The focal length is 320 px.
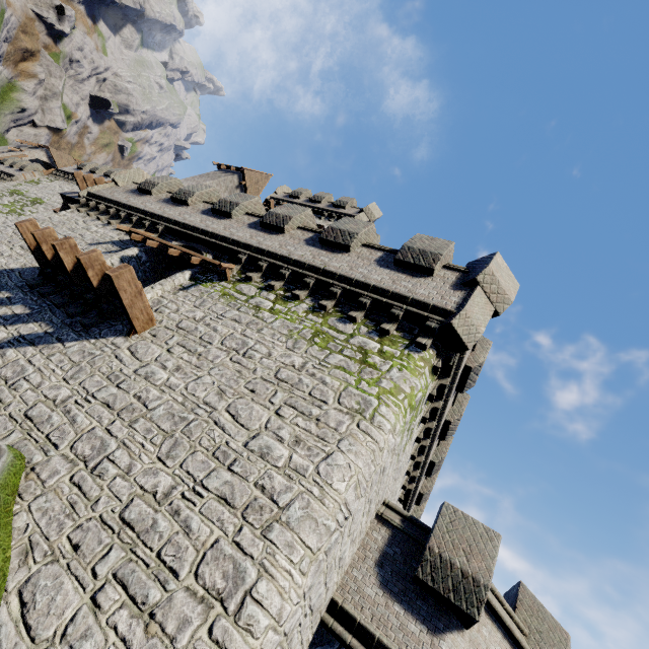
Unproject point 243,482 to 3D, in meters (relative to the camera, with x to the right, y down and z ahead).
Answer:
(-1.37, 2.67, 5.50)

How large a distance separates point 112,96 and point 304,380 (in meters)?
105

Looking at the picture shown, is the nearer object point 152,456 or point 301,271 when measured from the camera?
point 152,456

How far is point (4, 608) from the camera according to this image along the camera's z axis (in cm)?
420

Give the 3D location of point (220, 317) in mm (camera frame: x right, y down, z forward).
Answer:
(-2950, -187, 9211)

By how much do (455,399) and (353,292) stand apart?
685 centimetres

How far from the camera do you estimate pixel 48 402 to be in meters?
6.86

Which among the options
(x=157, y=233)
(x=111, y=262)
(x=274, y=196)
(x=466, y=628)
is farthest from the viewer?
(x=274, y=196)

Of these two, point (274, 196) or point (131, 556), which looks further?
point (274, 196)

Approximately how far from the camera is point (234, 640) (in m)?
4.04

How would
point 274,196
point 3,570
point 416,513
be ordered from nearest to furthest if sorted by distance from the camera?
point 3,570 → point 416,513 → point 274,196

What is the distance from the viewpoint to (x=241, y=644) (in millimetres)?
4035

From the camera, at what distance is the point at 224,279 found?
35.9 feet

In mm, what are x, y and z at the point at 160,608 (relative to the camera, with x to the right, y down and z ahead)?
(-2117, 3677, 4195)

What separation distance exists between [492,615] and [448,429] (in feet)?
20.0

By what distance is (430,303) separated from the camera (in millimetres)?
8781

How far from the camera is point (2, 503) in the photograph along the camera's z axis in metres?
5.04

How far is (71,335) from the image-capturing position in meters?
8.62

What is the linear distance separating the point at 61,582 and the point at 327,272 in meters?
8.64

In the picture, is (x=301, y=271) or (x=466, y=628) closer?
(x=466, y=628)

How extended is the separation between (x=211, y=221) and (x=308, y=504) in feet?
40.2

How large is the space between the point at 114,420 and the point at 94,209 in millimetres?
14995

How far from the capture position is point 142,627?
13.3 ft
